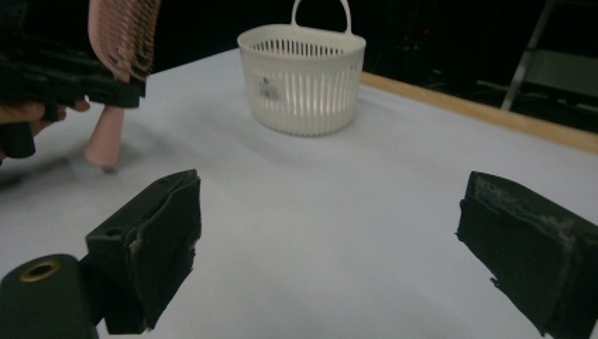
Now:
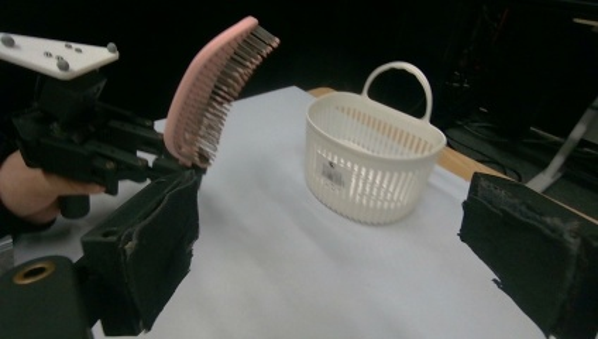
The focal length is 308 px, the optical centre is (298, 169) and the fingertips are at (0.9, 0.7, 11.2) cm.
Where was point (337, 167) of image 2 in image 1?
[271, 81]
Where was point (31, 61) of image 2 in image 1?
out of view
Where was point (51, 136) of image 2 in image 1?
out of view
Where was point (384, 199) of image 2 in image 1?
[319, 106]
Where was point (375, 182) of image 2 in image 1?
[307, 88]
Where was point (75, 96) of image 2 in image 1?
out of view
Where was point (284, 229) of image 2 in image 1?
[233, 150]
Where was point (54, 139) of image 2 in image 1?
out of view
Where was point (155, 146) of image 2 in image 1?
[91, 71]
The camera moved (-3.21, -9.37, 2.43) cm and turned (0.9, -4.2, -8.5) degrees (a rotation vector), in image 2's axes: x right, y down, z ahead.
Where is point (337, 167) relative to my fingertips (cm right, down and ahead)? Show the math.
Match in image 1: (271, 81)
Lens distortion: small
With the camera's turn undone = (271, 81) rotated by (-0.9, 4.2, 8.5) degrees = (306, 85)
Parallax in y = 85 - 167 = -82 px
Pixels from centre = 85 - 169 = -84 px
Depth = (focal length × move down - pixels from centre × move ahead) / parallax = (308 × (-9.37) - (-84) × 2.43) / (-82) = (-2885.96 - (-204.12)) / (-82) = -2681.84 / (-82) = 32.7 cm
Right of the camera = (x - centre x) × depth / focal length = (337 - 298) × 32.7 / 308 = 4.1 cm
Down from the camera = (y - centre y) × depth / focal length = (167 - 169) × 32.7 / 308 = -0.2 cm
Offset = (right, down, depth) - fingertips = (4.1, -0.2, 32.7) - (0.9, 0.7, 11.2) = (3.2, -0.9, 21.5) cm
Between the fingers? no
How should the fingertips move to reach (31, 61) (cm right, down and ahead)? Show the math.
Match in image 1: out of view, so can't triangulate
Depth by eye ≈ 20.0 cm
Right of the camera ≈ -17.5 cm
Down from the camera ≈ -7.1 cm
Offset = (right, down, depth) - fingertips = (-17.5, -7.1, 20.0) - (0.9, 0.7, 11.2) = (-18.4, -7.8, 8.8) cm
Between the fingers? no
